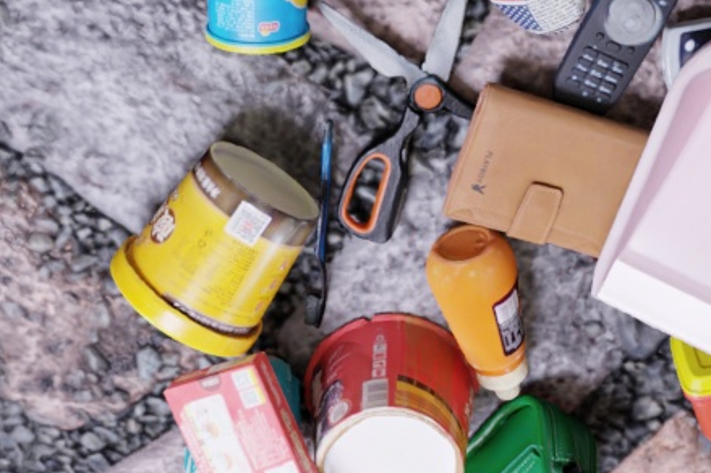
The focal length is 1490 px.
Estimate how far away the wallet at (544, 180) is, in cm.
105.9
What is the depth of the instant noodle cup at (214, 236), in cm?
105.8
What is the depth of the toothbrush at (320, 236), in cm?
109.4
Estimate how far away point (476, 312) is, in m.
1.082
